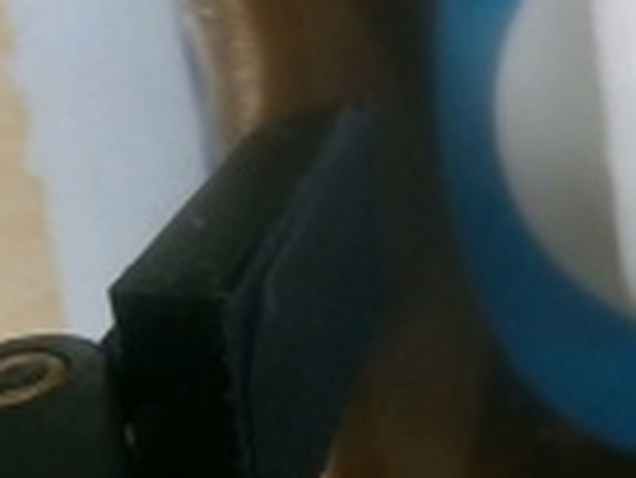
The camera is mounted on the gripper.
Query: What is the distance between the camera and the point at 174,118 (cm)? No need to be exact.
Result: The point at 174,118 sits about 30cm away.
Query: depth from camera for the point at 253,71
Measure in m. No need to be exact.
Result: 0.10m, roughly.
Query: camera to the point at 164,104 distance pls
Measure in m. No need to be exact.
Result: The camera is 0.30m from the point at 164,104.
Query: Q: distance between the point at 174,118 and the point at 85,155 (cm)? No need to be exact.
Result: Around 3cm, point to point.
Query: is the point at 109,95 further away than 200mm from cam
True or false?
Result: True.
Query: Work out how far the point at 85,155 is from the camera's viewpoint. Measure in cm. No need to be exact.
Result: The camera is 32cm from the point at 85,155.
